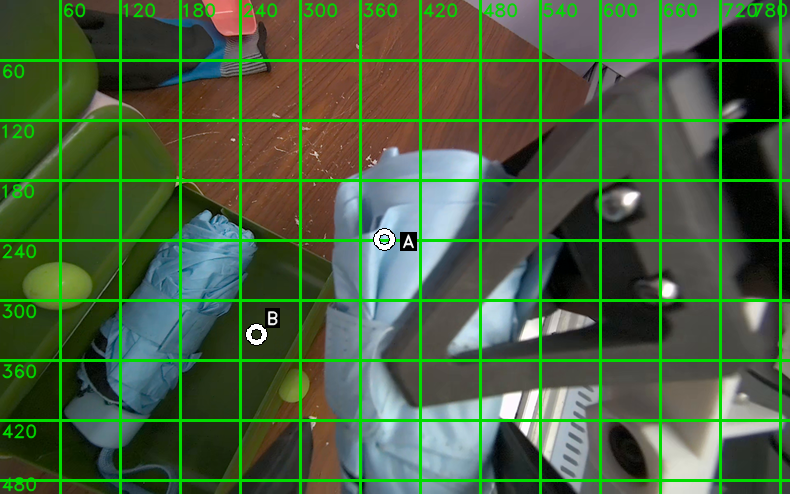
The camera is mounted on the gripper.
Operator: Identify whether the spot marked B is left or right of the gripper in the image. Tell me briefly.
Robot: left
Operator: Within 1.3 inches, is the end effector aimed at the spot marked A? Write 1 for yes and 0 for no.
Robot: 0
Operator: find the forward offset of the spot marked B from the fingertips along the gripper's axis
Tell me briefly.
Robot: The spot marked B: 5.6 inches.
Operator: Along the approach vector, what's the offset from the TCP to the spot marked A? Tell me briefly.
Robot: Estimated 0.3 inches.
